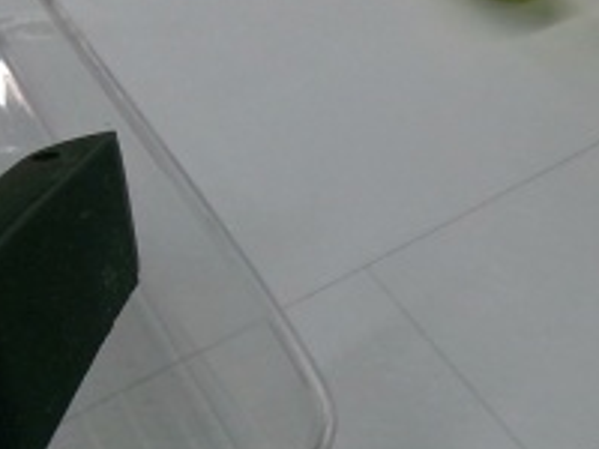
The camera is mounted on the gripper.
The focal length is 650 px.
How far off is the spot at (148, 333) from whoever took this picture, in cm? Close to 19.8 cm.
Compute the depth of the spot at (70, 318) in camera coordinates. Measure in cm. 8.4 cm.
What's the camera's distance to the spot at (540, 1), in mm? The spot at (540, 1) sits about 350 mm away.
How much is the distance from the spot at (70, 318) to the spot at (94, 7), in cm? About 25.8 cm, straight-line.
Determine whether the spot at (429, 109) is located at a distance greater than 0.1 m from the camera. yes
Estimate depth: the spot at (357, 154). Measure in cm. Roughly 25.6 cm.
